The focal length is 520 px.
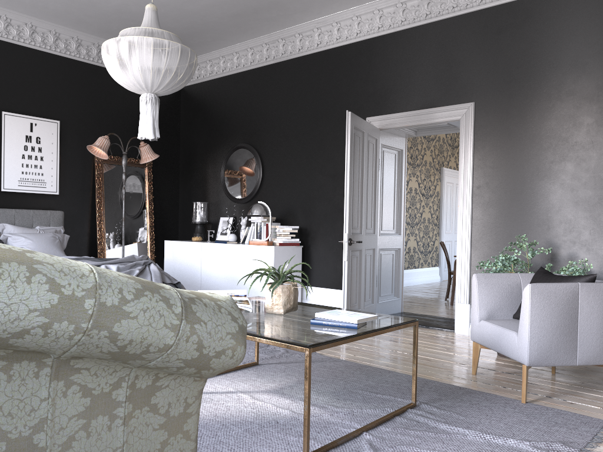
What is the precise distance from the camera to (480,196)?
562cm

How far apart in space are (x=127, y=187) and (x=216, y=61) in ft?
8.11

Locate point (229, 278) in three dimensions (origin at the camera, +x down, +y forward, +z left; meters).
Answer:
(0.59, 7.27, 1.00)

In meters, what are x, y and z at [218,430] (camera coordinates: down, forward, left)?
(1.07, 2.87, 0.45)

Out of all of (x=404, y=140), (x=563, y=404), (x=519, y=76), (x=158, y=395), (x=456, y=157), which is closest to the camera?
(x=158, y=395)

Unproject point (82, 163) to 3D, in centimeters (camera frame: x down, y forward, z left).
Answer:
(-108, 777, 326)

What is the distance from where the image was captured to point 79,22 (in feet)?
23.7

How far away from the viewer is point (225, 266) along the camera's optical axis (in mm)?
7328

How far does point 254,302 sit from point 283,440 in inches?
50.9

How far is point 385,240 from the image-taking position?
6672mm

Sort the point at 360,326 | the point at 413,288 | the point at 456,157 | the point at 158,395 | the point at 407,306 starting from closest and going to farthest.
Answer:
the point at 158,395, the point at 360,326, the point at 407,306, the point at 413,288, the point at 456,157

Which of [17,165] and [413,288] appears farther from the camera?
[413,288]

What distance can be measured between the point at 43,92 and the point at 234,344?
23.7ft

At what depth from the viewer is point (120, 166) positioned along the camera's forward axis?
820 centimetres

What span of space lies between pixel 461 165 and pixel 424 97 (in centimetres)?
95

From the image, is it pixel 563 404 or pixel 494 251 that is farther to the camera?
pixel 494 251

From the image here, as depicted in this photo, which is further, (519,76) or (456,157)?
(456,157)

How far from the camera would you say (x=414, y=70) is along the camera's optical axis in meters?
6.14

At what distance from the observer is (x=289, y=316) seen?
10.8 feet

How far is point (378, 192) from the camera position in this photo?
6.44 metres

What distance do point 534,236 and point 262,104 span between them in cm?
433

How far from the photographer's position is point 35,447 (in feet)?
3.91

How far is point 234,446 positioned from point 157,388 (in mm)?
1421
